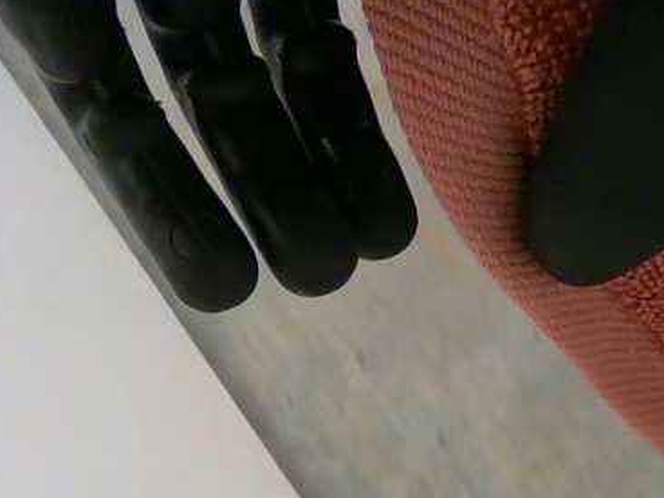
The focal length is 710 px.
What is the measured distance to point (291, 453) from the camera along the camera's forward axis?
22.98 inches

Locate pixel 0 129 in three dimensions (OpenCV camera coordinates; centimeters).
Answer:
(-29.5, -10.6, 66.8)

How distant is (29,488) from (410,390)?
0.894 ft

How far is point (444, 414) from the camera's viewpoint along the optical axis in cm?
53.5

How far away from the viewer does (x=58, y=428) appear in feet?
1.593

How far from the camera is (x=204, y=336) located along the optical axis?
0.636 metres

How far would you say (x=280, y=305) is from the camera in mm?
610

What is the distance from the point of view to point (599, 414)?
1.599 feet

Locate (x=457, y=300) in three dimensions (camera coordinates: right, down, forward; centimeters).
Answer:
(9.8, 4.0, 54.5)

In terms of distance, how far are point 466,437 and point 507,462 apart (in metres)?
0.036

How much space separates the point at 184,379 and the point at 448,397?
0.214 metres

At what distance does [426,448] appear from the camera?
1.759 ft

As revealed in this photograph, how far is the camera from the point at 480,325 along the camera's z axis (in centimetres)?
53.4

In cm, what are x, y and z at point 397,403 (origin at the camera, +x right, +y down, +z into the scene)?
(5.2, 12.2, 55.2)

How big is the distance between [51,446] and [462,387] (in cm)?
29.2

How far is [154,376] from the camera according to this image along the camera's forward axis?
22.33 inches

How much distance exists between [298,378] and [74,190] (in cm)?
27.1

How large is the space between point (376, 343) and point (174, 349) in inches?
6.71

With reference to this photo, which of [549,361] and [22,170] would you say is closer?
[549,361]
